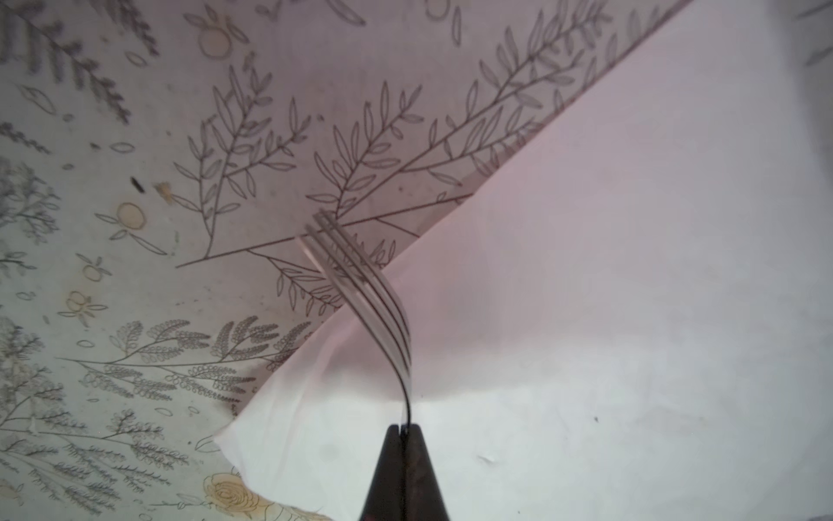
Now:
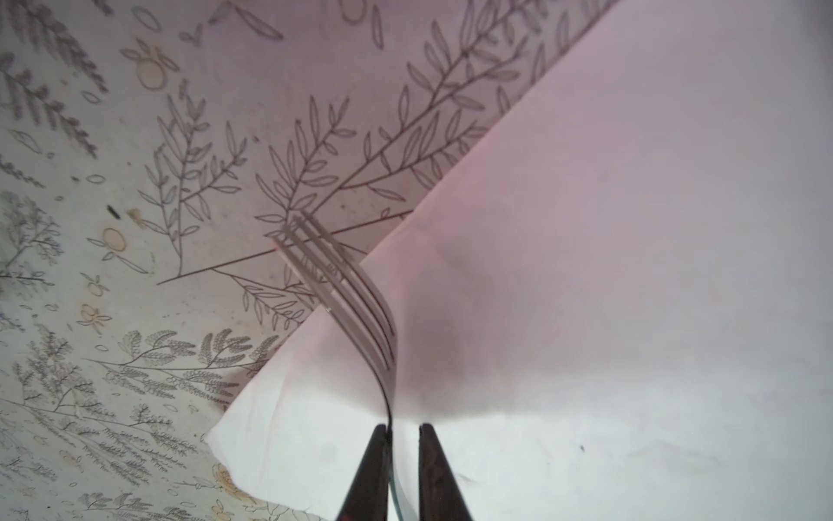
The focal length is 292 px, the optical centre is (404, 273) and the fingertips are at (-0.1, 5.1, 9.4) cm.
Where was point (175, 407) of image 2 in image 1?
[169, 410]
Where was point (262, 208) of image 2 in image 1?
[315, 187]
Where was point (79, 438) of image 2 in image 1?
[27, 460]
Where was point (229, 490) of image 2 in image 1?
[220, 505]
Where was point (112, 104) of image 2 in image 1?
[161, 68]
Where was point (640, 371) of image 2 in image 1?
[647, 342]
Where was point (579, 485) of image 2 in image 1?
[591, 455]
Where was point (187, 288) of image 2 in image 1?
[213, 271]
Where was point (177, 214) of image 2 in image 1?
[216, 190]
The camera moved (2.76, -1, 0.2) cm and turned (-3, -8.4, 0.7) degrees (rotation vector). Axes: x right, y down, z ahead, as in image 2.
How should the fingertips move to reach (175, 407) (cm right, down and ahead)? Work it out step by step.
Match in image 1: (169, 410)
Lens distortion: small
Corrected for the turn = (169, 410) rotated by (3, 8.4, -0.7) degrees = (238, 382)
Disparity in x = 238 - 175 = 63 px
Pixels from centre = 238 - 404 = -166 px
Depth = (focal length * move right - pixels from centre * move ahead) / disparity = (292 * 2.76 - (-166) * 0.2) / 63 = (805.92 - (-33.2)) / 63 = 839.12 / 63 = 13.3 cm
Right of the camera: about -10.5 cm
Down from the camera: about 5.7 cm
Offset = (right, down, depth) - fingertips = (-10.5, 5.7, 13.3) - (-0.1, 5.1, 9.4) = (-10.4, 0.6, 3.9) cm
If I closed now, would that point be between the fingertips? no
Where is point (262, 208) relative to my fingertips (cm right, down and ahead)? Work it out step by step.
Match in image 1: (315, 187)
Lens distortion: small
Corrected for the turn = (315, 187) rotated by (3, 8.4, -0.7) degrees = (358, 174)
Disparity in x = 358 - 262 = 96 px
Pixels from centre = 358 - 404 = -46 px
Depth = (focal length * move right - pixels from centre * move ahead) / disparity = (292 * 2.76 - (-46) * 0.2) / 96 = (805.92 - (-9.2)) / 96 = 815.12 / 96 = 8.5 cm
Right of the camera = (x - centre x) * depth / focal length = (262 - 404) * 8.5 / 292 = -4.1 cm
Down from the camera = (y - centre y) * depth / focal length = (208 - 273) * 8.5 / 292 = -1.9 cm
Offset = (right, down, depth) - fingertips = (-4.1, -1.9, 8.5) - (-0.1, 5.1, 9.4) = (-4.0, -7.0, -0.9) cm
If I closed now, would that point be between the fingertips? no
